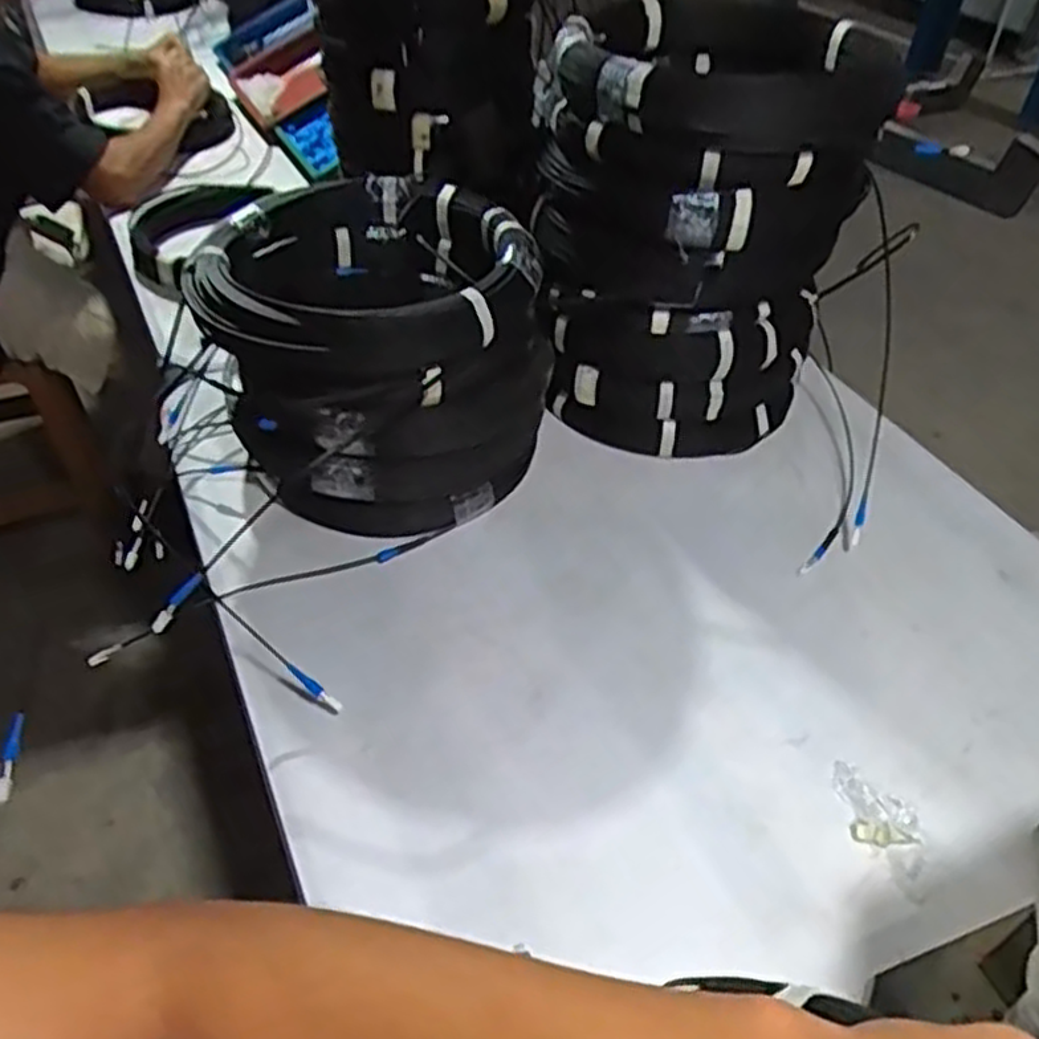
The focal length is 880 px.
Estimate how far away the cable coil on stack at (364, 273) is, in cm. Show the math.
Edge pixels: (183, 296), (541, 271)
Actual size ≈ 32.7 cm
Size in the image = √((541 − 183)² + (296 − 271)²) = 359 px
Depth = focal length × actual size ÷ size in the image = 880 × 32.7 ÷ 359 = 80.2 cm
